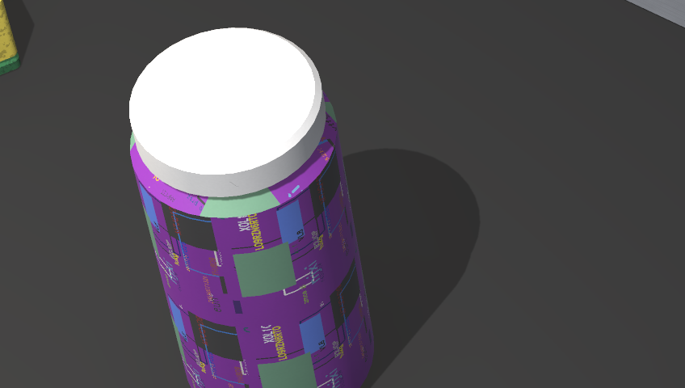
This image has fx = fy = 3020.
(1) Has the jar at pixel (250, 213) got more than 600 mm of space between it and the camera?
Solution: yep
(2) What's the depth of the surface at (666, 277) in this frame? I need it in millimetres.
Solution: 1067 mm
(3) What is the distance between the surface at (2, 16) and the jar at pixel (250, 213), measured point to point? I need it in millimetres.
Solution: 231 mm
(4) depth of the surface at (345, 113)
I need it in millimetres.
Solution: 1133 mm
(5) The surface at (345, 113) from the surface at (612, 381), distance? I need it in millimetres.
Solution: 161 mm
